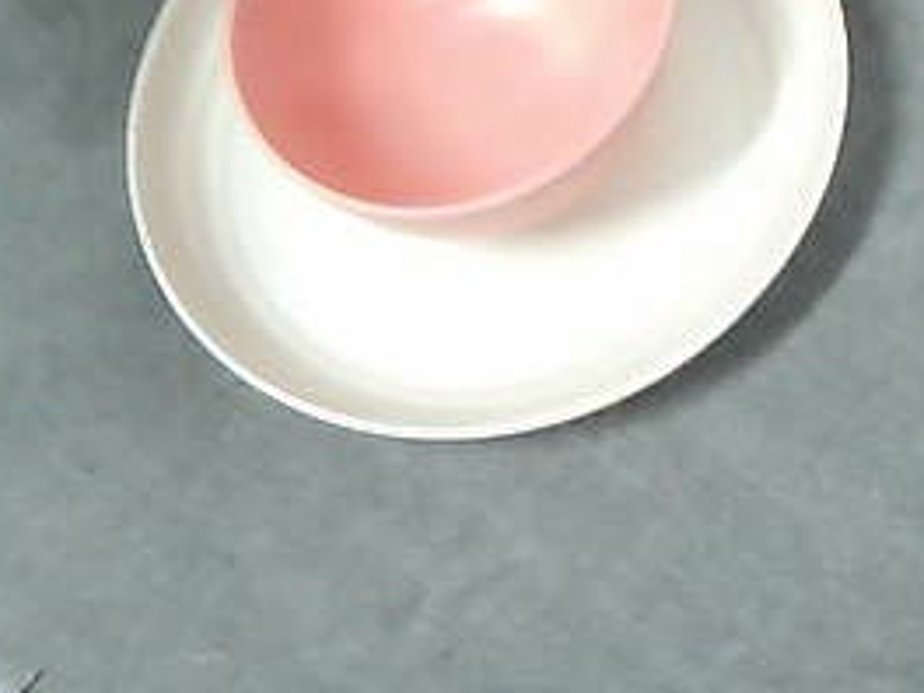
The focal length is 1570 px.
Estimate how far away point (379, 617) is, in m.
0.410
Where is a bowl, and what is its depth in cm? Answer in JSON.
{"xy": [453, 12], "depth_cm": 46.1}
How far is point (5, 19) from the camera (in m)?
0.519
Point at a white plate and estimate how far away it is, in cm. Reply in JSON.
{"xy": [523, 320], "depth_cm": 42.5}
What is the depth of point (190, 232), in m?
0.461
